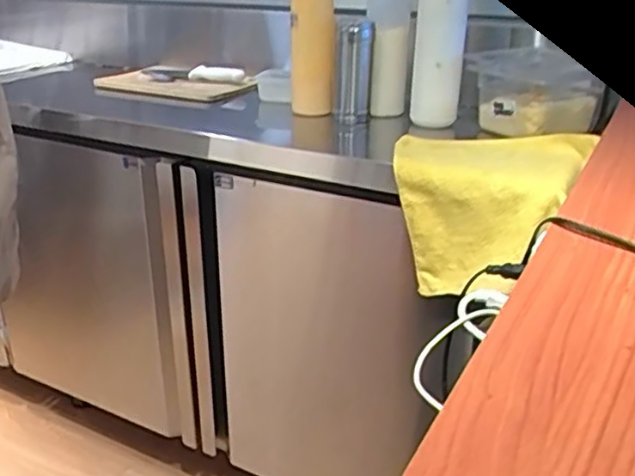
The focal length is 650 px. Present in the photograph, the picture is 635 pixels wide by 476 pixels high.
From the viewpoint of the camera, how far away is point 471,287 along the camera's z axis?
61.0 cm

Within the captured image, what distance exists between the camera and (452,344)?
62.2 centimetres

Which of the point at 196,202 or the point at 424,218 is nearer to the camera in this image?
the point at 424,218

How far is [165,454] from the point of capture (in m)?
1.551

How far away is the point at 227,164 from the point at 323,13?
0.290 meters

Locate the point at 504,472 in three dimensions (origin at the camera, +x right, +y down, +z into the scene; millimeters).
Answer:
(77, 96, 270)

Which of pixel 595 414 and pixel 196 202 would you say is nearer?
pixel 595 414

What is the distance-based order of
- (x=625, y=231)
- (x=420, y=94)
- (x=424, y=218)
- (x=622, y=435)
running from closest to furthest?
(x=622, y=435)
(x=625, y=231)
(x=424, y=218)
(x=420, y=94)

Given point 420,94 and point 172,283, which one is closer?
point 420,94

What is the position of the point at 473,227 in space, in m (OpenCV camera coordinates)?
(0.200, -0.014, 0.855)

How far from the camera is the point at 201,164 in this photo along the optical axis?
1053 millimetres

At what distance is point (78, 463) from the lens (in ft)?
4.919

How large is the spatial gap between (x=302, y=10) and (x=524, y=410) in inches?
34.83

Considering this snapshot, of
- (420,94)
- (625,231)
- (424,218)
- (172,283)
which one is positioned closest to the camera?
(625,231)

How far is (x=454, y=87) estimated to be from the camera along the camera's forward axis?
3.378 feet

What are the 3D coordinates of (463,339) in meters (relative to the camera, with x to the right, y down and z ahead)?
(0.131, 0.092, 0.593)

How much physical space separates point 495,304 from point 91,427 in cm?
135.0

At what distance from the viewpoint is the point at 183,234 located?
1111 millimetres

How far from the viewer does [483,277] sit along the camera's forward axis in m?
0.594

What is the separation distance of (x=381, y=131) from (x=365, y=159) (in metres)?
0.054

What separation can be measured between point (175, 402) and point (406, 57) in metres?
0.780

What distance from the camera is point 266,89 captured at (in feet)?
3.874
